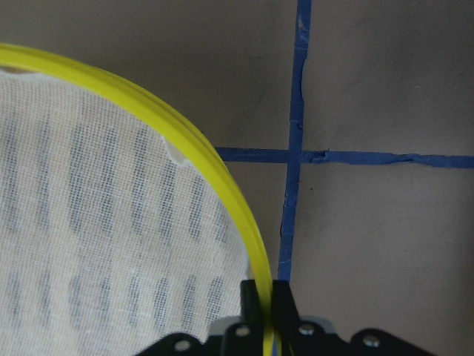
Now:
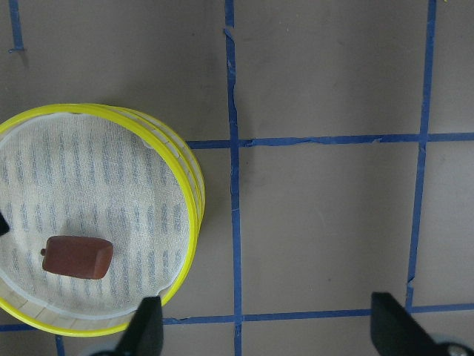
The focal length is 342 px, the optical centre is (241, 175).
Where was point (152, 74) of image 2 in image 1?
[166, 27]
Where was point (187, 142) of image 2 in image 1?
[218, 148]
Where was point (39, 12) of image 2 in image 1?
out of view
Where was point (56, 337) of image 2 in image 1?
out of view
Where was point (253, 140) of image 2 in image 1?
[325, 153]
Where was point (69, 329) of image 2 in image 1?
out of view
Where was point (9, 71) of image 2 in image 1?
out of view
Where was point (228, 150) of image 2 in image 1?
[284, 166]
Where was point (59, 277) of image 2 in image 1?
out of view
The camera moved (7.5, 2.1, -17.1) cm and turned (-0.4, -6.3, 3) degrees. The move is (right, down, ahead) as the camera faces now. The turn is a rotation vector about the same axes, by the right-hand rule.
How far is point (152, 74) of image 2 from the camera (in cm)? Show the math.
In image 1: (166, 27)
Lens distortion: small
Without the rotation = (166, 27) rotated by (0.4, 6.3, -3) degrees = (197, 30)
Shift in x = 197 - 152 = 45 px
Pixels from centre = 197 - 241 = -44 px
Depth = (focal length * move right - pixels from centre * move ahead) / shift = (342 * 7.5 - (-44) * (-17.1)) / 45 = (2565 - 752.4) / 45 = 1812.6 / 45 = 40.3 cm
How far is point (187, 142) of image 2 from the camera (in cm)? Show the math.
In image 1: (218, 148)
Lens distortion: small
Without the rotation = (218, 148) rotated by (0.4, 6.3, -3) degrees = (254, 146)
Shift in x = 254 - 187 = 67 px
Pixels from centre = 254 - 241 = 13 px
Depth = (focal length * move right - pixels from centre * move ahead) / shift = (342 * 7.5 - 13 * (-17.1)) / 67 = (2565 - (-222.3)) / 67 = 2787.3 / 67 = 41.6 cm
